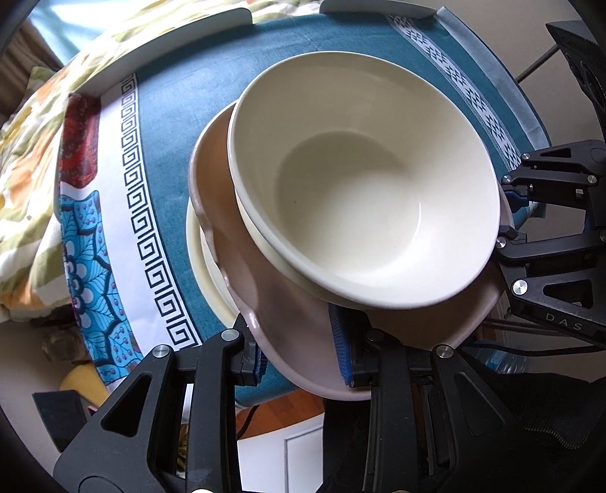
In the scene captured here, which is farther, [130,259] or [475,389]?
[130,259]

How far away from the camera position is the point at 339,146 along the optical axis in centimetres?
12.2

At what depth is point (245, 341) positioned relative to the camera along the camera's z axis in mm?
78

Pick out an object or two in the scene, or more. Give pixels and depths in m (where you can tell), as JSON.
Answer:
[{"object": "bowl", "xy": [363, 190], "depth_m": 0.120}, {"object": "pink plate", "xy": [295, 322]}, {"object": "cream plate", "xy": [199, 266], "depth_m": 0.163}]

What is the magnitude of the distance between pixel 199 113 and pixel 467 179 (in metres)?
0.261

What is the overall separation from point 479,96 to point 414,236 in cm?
40.6

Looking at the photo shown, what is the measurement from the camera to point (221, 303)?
16.1 centimetres

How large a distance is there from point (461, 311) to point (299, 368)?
0.303ft

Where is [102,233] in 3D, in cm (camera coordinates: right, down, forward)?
(-21.8, 0.0, 18.4)

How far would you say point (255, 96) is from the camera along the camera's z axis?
0.083 meters

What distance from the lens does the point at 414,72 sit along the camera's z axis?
0.266 metres

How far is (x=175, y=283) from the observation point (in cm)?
18.6

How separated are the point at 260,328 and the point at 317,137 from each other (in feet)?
0.327

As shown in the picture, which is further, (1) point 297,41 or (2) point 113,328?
(1) point 297,41

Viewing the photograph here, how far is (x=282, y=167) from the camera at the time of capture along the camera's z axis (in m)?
0.116

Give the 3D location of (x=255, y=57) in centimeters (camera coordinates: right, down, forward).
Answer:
(-6.3, -23.3, 24.1)

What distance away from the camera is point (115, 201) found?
192 mm

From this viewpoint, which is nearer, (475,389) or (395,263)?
(475,389)
